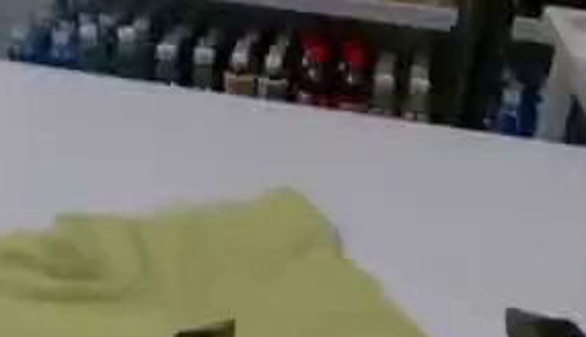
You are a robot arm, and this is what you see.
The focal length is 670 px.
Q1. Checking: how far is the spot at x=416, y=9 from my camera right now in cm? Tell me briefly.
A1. Looks like 121.1 cm.

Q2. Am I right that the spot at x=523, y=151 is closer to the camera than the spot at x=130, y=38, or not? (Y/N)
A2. Y.

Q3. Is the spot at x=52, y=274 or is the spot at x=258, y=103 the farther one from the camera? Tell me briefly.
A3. The farther one is the spot at x=258, y=103.

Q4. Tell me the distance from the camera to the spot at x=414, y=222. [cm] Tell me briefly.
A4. Depth: 42.7 cm.

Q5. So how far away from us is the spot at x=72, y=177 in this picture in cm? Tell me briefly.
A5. The depth is 44.7 cm.

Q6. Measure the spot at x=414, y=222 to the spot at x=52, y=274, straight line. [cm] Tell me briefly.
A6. Close to 21.5 cm.

